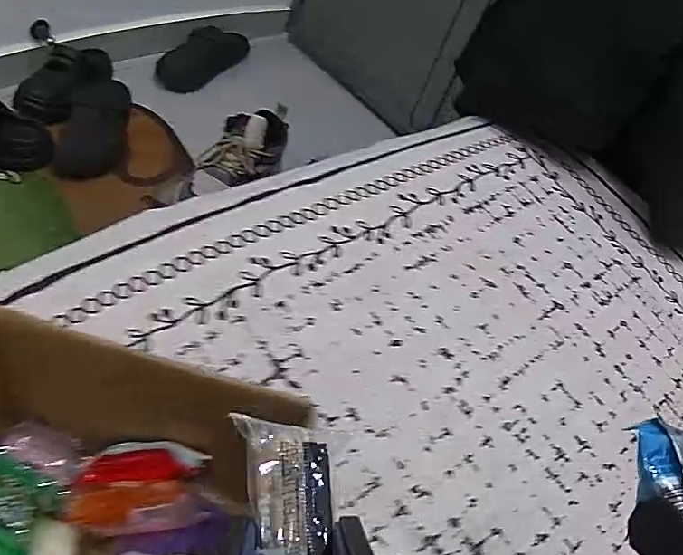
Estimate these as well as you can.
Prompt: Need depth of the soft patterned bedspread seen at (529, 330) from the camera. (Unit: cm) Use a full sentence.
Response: The distance from the camera to the soft patterned bedspread seen at (529, 330) is 46.4 cm.

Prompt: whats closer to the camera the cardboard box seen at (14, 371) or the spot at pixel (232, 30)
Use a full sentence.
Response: Of the cardboard box seen at (14, 371) and the spot at pixel (232, 30), nearest the camera position is the cardboard box seen at (14, 371).

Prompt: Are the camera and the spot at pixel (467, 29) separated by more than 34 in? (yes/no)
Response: Yes

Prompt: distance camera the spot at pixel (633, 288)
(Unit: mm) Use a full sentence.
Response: Looking through the camera, the spot at pixel (633, 288) is about 532 mm away.

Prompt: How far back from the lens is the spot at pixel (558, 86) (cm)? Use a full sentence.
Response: The spot at pixel (558, 86) lies at roughly 58.4 cm from the camera.

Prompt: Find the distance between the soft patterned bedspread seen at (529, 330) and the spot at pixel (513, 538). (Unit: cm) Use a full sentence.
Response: The real-world distance between the soft patterned bedspread seen at (529, 330) and the spot at pixel (513, 538) is approximately 15.9 cm.

